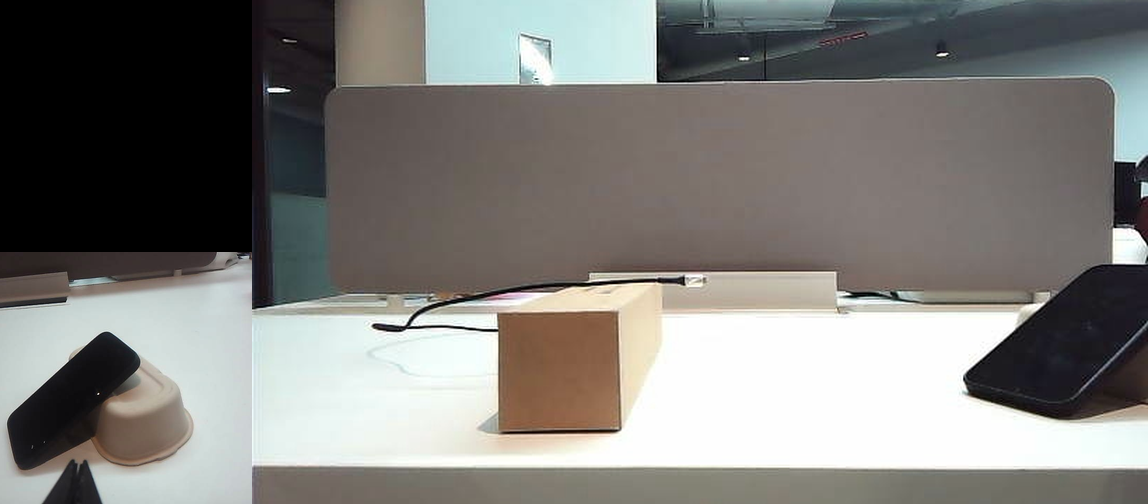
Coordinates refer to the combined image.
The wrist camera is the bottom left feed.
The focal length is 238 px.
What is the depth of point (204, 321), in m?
0.475
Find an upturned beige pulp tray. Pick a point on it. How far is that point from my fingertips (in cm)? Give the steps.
Where the fingertips would meet: at (79, 470), depth: about 9.6 cm
Upturned beige pulp tray: at (146, 420), depth: about 22.2 cm
Forward = object depth - fingertip depth = 22.2 - 9.6 = 12.6 cm
Right of the fingertips: about 5.0 cm
Down from the fingertips: about 0.3 cm
Straight-line distance = sqrt(forward^2 + right^2 + down^2) = sqrt(12.6^2 + 5.0^2 + 0.3^2) = 13.6 cm
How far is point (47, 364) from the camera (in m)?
0.400
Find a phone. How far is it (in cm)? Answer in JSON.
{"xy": [70, 399], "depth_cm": 24.8}
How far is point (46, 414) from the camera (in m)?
0.252
